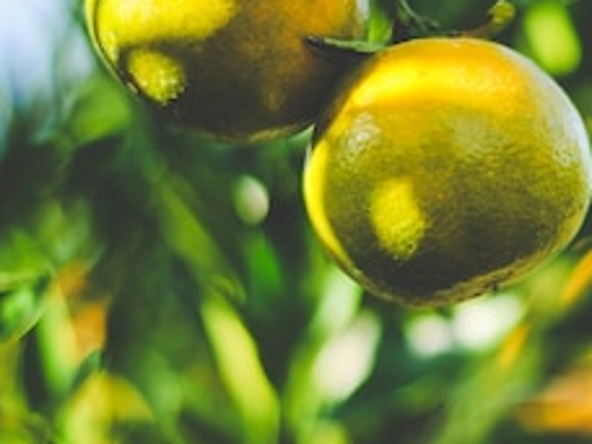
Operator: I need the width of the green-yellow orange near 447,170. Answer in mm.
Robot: 63 mm
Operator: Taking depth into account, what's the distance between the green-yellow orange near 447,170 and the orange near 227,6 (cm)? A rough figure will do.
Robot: 6 cm
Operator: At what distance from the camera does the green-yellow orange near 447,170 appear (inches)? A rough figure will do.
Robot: 20 in
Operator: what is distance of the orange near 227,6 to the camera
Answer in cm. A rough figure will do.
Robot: 52 cm
